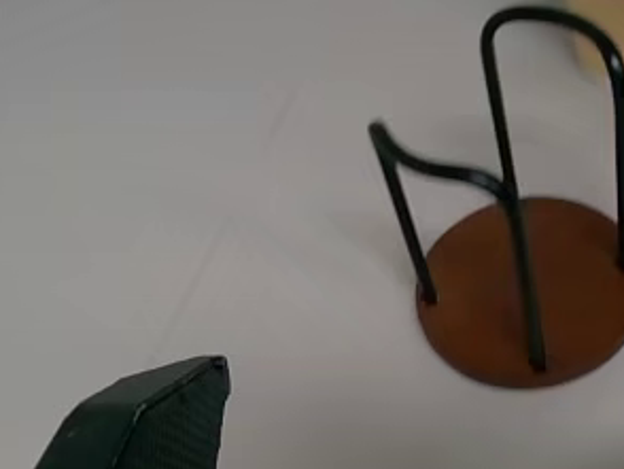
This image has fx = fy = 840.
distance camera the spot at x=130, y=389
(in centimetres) 9.1
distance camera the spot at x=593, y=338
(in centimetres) 34.3
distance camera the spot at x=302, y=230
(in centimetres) 43.9
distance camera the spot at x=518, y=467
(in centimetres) 32.1
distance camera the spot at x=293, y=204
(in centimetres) 45.4
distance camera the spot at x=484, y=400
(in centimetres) 34.4
